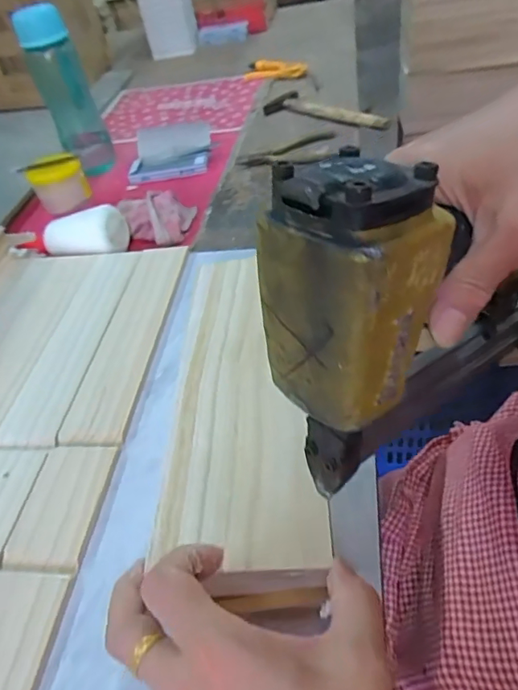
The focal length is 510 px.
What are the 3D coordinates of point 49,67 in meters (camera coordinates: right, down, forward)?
(-0.304, -0.402, 0.735)

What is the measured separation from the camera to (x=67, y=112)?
783 mm

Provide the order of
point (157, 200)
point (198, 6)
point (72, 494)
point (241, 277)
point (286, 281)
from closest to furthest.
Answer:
point (286, 281), point (72, 494), point (241, 277), point (157, 200), point (198, 6)

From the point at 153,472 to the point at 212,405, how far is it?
80 mm

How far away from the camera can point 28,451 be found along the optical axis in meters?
0.412

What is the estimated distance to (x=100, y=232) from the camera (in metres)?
0.628

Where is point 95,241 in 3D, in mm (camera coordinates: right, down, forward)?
(-204, -129, 631)

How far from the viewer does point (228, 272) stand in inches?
17.77

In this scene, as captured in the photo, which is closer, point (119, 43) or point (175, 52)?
point (175, 52)

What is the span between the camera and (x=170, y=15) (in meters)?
1.242

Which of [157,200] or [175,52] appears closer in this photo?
[157,200]

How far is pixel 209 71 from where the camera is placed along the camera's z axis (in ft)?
4.245

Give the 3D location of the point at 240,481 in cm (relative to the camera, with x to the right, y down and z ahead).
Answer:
(-1.1, 8.0, 29.7)

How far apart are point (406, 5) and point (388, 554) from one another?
2.757 feet

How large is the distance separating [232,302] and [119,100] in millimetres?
864

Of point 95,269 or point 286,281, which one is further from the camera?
point 95,269

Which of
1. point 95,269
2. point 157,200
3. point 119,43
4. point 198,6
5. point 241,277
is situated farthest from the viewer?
point 119,43

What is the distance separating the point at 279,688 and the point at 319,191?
18.5cm

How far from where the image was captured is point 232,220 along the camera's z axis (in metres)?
0.668

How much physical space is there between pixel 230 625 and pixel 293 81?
40.72 inches

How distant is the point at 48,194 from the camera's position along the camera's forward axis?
0.740m

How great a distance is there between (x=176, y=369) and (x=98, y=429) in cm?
8.2

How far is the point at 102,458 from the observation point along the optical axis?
0.399 metres
